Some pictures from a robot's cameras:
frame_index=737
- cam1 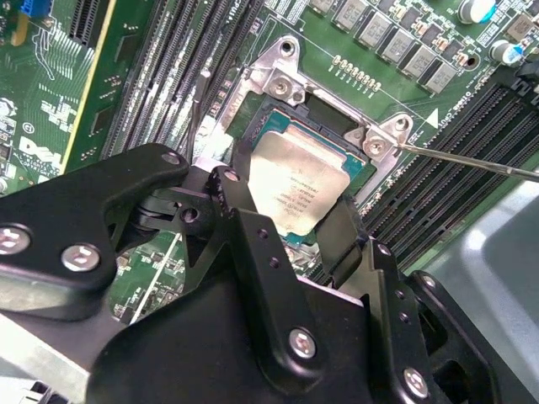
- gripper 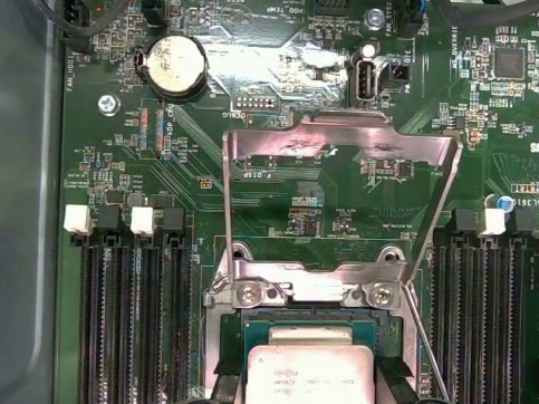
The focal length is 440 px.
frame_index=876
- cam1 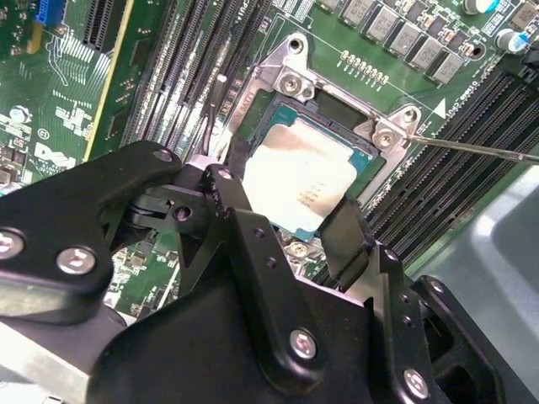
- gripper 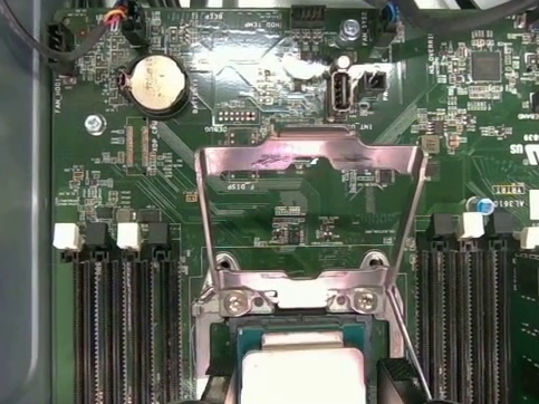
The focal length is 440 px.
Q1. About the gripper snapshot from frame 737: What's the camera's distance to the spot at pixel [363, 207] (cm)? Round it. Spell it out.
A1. Sixteen centimetres

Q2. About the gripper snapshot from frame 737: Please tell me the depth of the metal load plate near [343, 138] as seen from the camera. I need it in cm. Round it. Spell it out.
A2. Sixteen centimetres

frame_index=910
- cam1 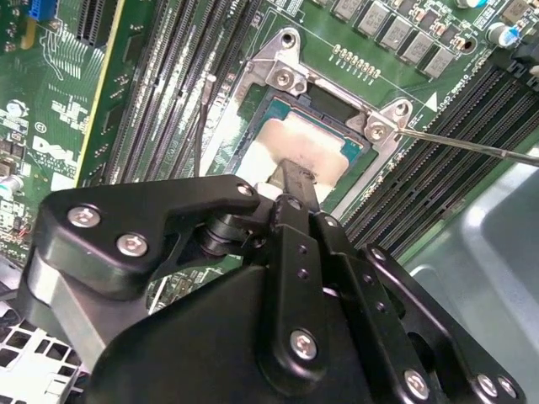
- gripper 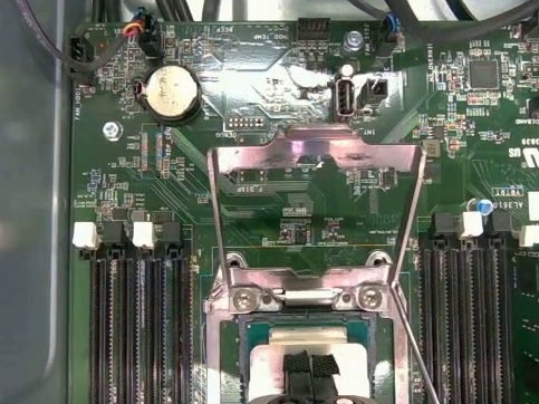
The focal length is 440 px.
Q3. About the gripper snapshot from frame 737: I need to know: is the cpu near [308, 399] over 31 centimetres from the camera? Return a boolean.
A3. False

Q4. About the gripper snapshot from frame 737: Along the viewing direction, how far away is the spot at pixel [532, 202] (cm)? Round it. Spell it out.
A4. Sixteen centimetres

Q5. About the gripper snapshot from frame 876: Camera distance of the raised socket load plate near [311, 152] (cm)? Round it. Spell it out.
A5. Sixteen centimetres

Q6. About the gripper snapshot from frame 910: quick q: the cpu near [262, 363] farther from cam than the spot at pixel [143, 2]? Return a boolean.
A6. False

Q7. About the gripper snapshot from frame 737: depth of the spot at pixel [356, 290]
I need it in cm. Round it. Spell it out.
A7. Fifteen centimetres

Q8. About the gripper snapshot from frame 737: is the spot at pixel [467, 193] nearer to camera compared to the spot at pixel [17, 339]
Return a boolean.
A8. False

